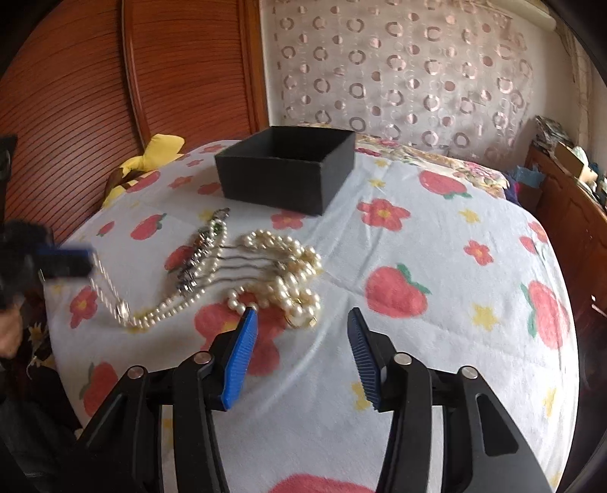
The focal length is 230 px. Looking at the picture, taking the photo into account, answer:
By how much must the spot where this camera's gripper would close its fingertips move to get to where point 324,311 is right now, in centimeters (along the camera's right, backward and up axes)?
(1.4, -2.3, -0.1)

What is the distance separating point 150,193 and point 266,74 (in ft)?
7.292

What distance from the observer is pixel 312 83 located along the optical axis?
1700 mm

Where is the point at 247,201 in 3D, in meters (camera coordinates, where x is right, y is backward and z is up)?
(-0.062, -0.256, 0.062)

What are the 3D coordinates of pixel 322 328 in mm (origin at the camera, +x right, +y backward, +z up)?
(13, -144, -46)

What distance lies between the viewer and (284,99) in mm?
1904

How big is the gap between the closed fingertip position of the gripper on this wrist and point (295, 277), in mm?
43

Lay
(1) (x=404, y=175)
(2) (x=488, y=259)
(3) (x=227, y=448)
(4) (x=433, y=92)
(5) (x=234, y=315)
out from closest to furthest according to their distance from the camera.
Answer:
(3) (x=227, y=448) < (5) (x=234, y=315) < (2) (x=488, y=259) < (1) (x=404, y=175) < (4) (x=433, y=92)

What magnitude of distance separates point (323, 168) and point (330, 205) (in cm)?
5.5

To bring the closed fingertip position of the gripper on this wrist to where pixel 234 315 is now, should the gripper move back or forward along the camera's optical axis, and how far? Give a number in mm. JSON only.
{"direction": "forward", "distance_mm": 24}

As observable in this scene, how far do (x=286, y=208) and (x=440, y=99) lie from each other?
1.967 metres

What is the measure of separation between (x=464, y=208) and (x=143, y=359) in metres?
0.359

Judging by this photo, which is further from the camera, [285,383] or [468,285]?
[468,285]

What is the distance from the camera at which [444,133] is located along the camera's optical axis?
4.896ft

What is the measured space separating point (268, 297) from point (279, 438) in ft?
0.301

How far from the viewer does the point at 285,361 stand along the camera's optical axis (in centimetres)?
12.9

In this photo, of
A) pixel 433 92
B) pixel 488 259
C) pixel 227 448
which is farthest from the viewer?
pixel 433 92

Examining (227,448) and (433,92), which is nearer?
(227,448)

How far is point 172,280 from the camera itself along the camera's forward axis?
178 mm

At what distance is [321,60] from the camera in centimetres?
149.8

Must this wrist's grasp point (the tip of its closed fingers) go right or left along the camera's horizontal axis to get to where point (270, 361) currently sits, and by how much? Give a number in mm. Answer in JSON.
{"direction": "left", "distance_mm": 20}

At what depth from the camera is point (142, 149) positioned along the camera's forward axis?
28.11 inches

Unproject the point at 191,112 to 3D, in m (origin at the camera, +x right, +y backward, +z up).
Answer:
(-0.505, -0.831, 0.653)

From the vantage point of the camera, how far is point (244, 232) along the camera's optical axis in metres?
0.219

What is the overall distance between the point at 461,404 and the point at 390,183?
0.896ft

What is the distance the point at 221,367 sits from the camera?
0.239 ft

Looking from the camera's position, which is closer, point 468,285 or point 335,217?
point 468,285
